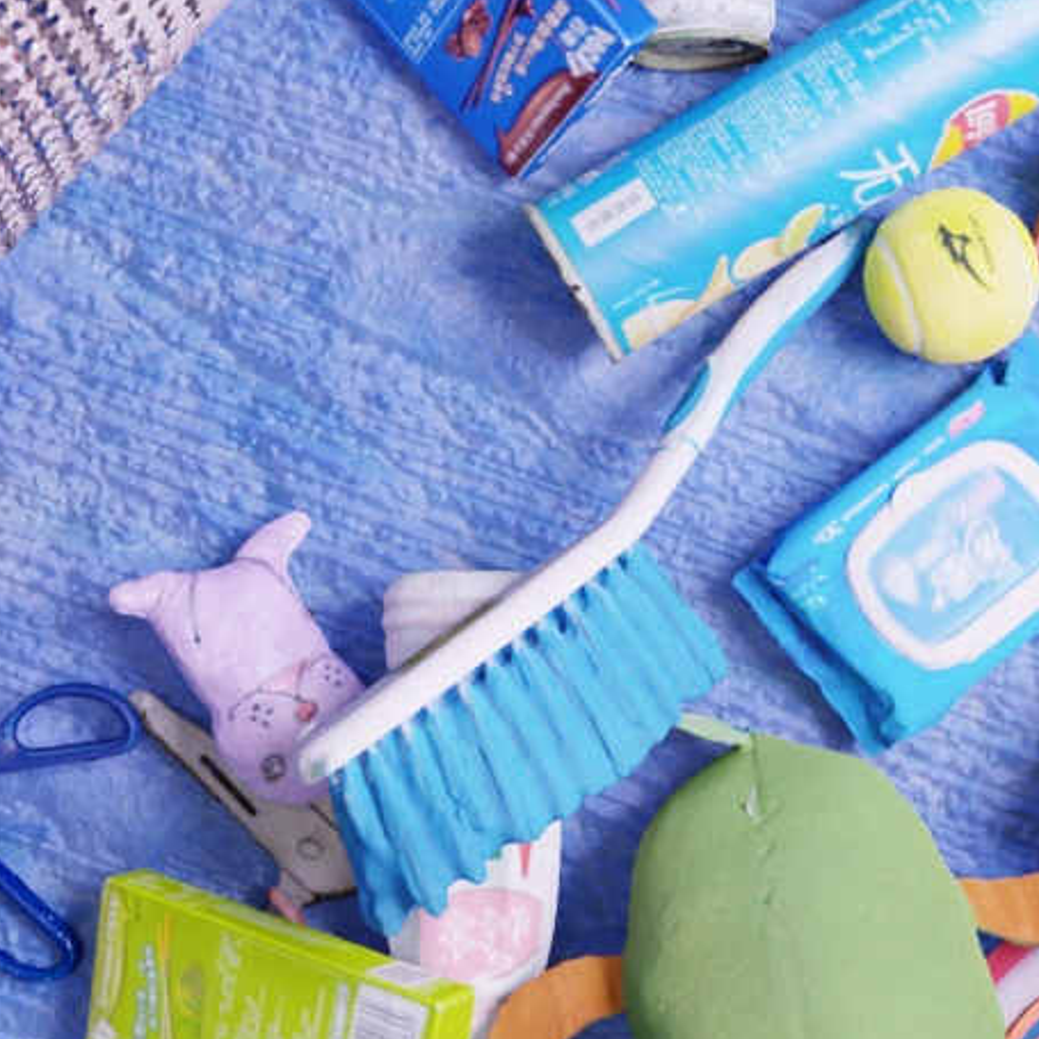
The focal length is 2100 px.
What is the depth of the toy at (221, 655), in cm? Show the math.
Endpoints: (212, 567), (312, 803)
Real size ≈ 9.7 cm
Apparent size = sqrt((312 - 212)^2 + (803 - 567)^2) = 256 px
Depth = focal length * real size / apparent size = 2100 * 9.7 / 256 = 79.6 cm
